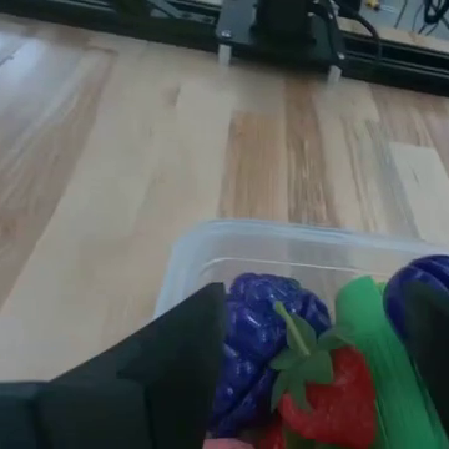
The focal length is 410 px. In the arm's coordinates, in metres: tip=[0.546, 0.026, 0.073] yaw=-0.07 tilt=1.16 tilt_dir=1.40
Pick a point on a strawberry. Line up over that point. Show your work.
Strawberry: at (323, 397)
Going straight down, the gripper lands at: (285, 358)
Error right in the picture ≈ 0.010 m
Error up in the picture ≈ -0.014 m
Picture right, in the arm's axes = (cos(yaw), sin(yaw)) = (cos(-0.07), sin(-0.07)) = (0.998, -0.070)
Picture up, in the arm's axes = (-sin(yaw), cos(yaw)) = (0.070, 0.998)
Move = error right × picture right + error up × picture up = 0.010 × (0.998, -0.070) + (-0.014) × (0.070, 0.998) = (0.009, -0.015) m
New position = tip + move = (0.546, 0.026) + (0.009, -0.015) = (0.555, 0.011) m
Distance to move = √(0.009² + (-0.015)²) = 0.017 m
Lined up to begin with (within 0.02 m)? 0.017 < 0.02, so yes
